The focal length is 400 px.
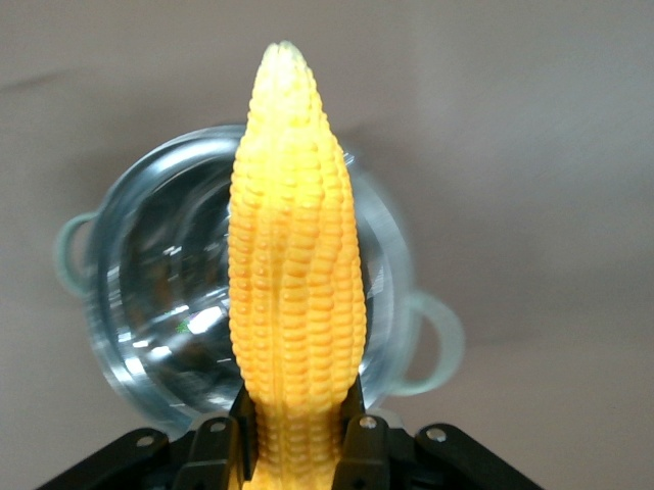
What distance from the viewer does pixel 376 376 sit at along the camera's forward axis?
0.270m

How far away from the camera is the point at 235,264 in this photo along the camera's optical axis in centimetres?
13.1

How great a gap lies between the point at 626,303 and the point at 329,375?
13.22 inches

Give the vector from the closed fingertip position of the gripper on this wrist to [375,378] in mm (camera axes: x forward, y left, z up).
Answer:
(107, -42, -31)

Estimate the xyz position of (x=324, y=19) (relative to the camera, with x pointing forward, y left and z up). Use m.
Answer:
(0.354, 0.005, 0.205)

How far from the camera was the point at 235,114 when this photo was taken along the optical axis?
0.382 m

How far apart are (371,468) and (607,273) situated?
0.345 metres

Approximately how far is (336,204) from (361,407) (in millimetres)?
67

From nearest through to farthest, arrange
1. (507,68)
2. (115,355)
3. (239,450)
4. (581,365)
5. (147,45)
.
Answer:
(239,450) → (115,355) → (507,68) → (581,365) → (147,45)

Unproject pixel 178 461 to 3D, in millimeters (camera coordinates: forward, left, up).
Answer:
(107, 41, -59)

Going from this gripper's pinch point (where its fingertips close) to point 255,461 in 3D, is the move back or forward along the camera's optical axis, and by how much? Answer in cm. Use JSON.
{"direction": "back", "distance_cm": 2.9}

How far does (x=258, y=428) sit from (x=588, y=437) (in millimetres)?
369

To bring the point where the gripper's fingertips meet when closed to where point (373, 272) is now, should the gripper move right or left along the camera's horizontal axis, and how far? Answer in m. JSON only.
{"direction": "right", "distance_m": 0.041}

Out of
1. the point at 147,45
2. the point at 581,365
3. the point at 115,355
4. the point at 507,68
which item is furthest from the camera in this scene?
the point at 147,45

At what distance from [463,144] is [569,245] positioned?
0.129m

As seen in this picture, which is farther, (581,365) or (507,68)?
(581,365)

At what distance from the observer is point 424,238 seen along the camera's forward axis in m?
0.366

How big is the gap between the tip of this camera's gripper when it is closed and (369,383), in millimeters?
119

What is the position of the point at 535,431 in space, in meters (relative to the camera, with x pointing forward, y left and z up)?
(0.372, -0.196, -0.176)

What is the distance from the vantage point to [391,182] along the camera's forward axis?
14.31 inches

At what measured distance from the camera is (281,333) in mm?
127

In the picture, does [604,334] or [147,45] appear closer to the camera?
[604,334]

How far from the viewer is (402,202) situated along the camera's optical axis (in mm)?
364

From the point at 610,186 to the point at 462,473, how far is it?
33.2cm

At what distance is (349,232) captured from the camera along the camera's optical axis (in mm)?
129

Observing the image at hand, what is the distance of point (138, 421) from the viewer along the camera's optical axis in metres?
0.451

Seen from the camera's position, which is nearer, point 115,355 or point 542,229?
point 115,355
